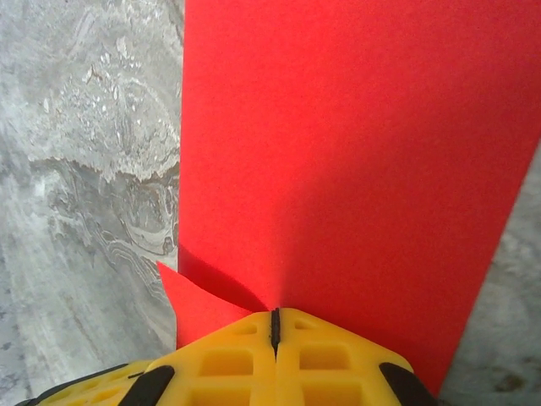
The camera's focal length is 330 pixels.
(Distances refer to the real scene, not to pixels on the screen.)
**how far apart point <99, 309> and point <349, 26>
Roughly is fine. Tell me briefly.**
223 mm

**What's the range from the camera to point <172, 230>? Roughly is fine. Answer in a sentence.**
Its depth is about 133 mm.

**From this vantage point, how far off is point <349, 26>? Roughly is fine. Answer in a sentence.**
Its depth is about 68 mm.

